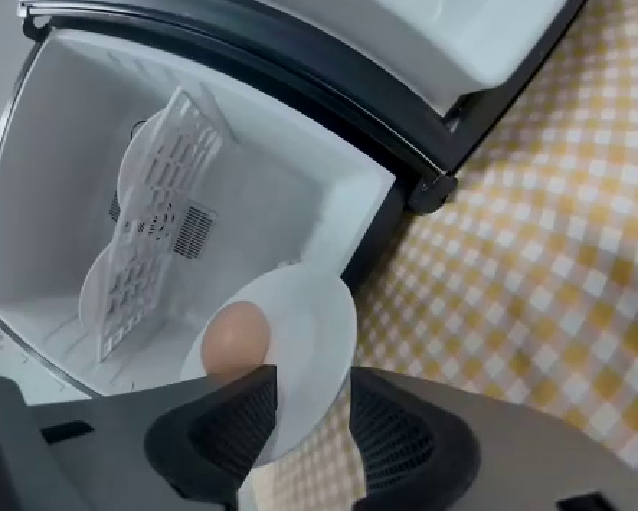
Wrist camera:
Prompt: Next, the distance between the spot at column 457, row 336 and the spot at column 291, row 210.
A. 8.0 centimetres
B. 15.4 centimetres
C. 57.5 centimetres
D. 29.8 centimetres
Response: D

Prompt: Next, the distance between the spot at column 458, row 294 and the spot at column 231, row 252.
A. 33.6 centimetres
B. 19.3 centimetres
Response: A

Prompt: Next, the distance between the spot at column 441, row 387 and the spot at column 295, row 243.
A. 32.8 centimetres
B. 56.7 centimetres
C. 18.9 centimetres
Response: A

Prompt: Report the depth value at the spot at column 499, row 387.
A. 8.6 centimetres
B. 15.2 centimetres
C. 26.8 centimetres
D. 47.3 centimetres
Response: A

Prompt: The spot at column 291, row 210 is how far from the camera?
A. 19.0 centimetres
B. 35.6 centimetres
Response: B

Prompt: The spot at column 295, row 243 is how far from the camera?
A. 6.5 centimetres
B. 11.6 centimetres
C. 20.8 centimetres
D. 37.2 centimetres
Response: D

